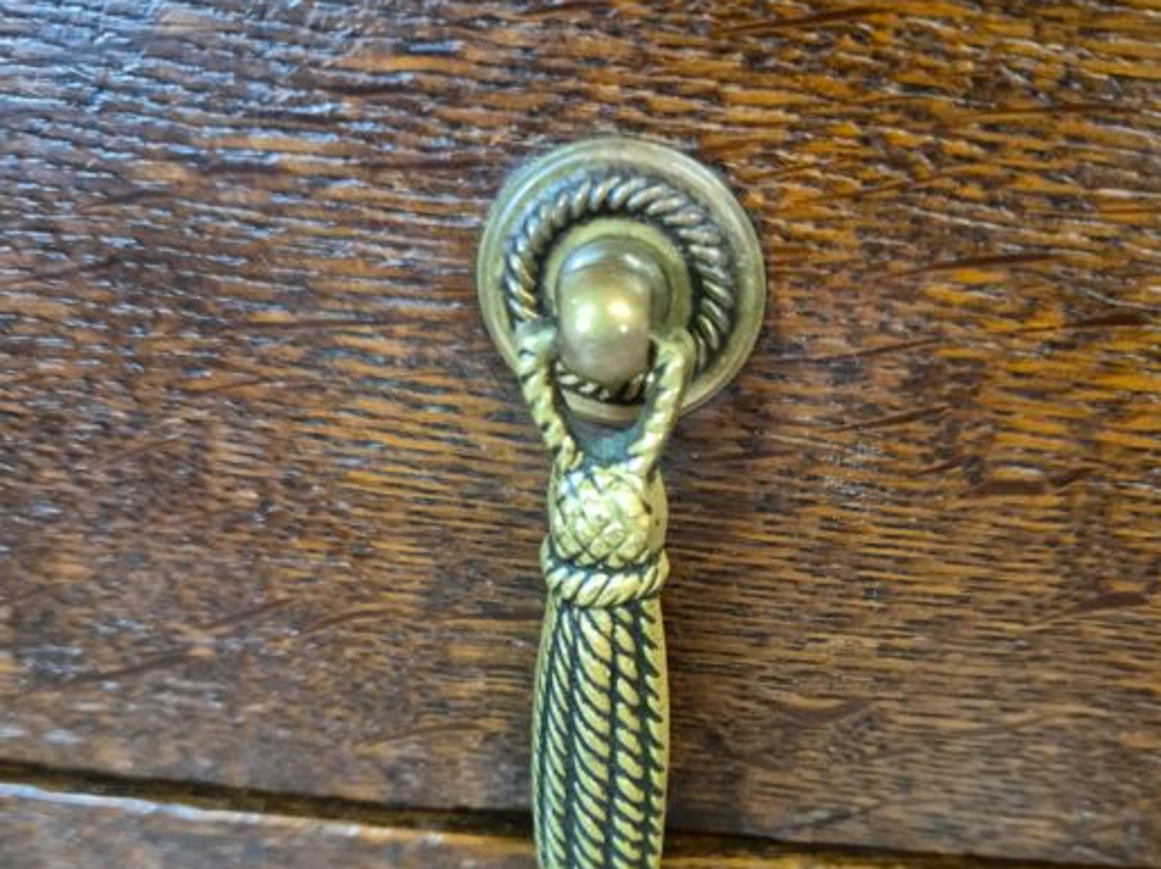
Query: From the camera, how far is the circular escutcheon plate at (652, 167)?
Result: 20.0 cm
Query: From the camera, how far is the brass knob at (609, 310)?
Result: 19.0 cm
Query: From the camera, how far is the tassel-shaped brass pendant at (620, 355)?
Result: 19.2 cm
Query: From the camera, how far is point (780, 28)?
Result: 19.4 cm
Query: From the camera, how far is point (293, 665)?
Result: 23.1 cm
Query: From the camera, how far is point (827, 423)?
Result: 21.2 cm
